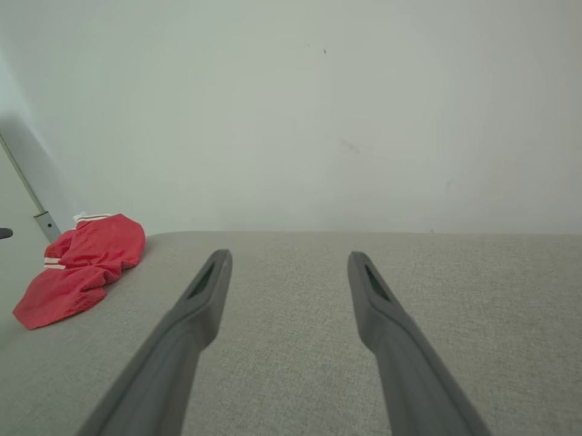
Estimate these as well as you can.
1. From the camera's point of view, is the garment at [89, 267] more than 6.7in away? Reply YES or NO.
YES.
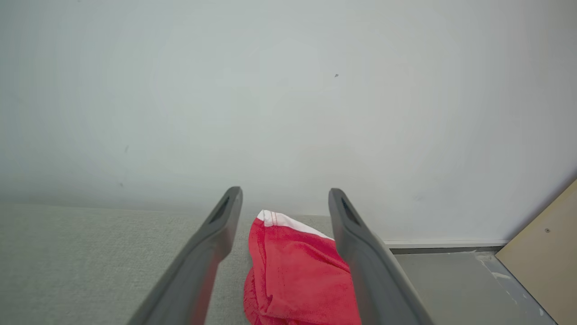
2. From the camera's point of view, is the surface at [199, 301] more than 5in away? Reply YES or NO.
NO.
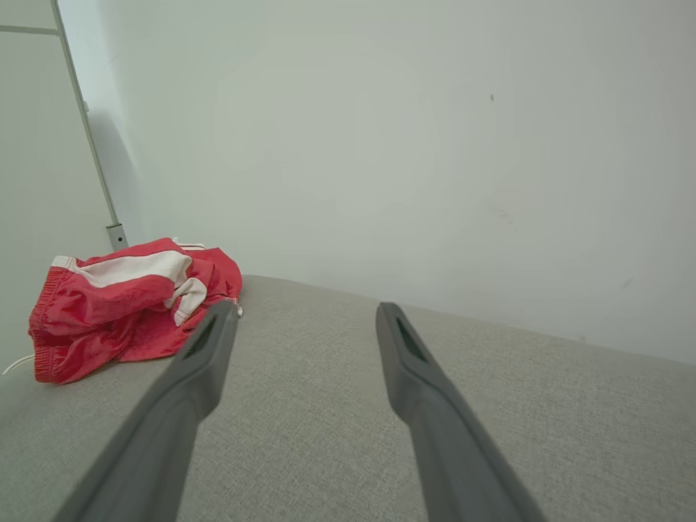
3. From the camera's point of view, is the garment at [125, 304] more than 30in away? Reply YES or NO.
NO.
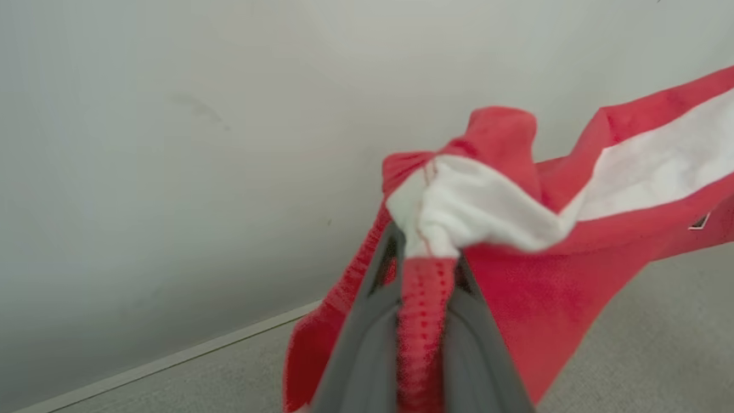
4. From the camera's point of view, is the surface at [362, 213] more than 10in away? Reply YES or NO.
YES.
